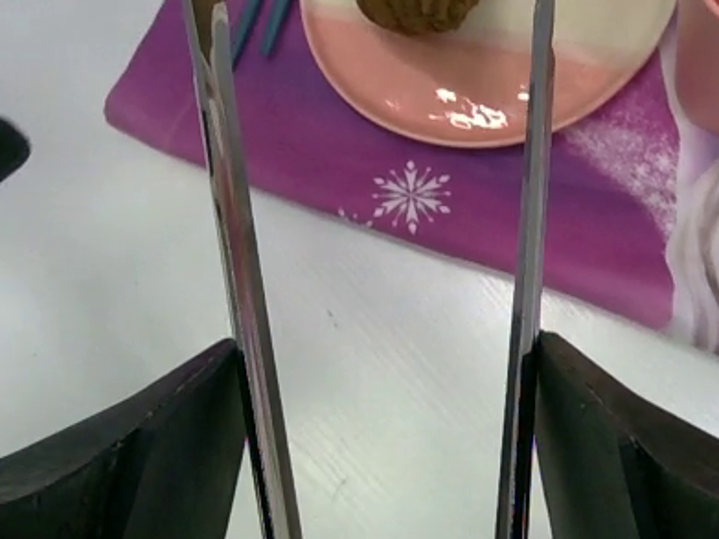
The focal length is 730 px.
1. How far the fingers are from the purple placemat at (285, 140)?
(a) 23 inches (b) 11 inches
b
